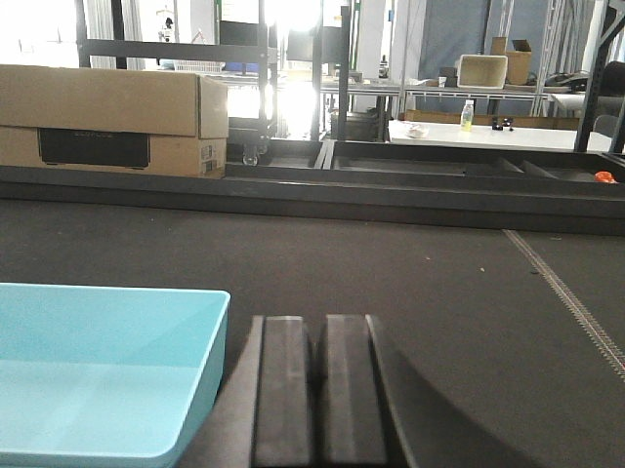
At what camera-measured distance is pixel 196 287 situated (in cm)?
74.4

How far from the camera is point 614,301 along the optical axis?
2.418 ft

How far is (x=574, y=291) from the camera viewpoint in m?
0.767

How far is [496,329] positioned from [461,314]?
51 millimetres

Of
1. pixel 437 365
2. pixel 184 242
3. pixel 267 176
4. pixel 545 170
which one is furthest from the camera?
pixel 545 170

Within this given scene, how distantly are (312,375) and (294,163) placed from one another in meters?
1.685

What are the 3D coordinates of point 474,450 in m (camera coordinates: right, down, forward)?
(0.024, 0.033, 0.069)

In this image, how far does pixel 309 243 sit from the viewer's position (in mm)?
914

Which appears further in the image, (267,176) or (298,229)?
(267,176)

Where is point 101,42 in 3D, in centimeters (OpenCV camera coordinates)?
(-70.5, -59.9, 165.0)

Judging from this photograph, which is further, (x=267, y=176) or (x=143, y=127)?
(x=267, y=176)

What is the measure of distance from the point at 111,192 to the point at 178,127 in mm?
208

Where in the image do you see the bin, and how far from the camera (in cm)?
[107, 370], 55.3 cm

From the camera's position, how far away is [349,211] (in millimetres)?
1026

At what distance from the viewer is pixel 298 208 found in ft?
3.395

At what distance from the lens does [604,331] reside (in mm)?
662

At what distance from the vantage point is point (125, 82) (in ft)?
3.296

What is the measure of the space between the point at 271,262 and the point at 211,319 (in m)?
0.293
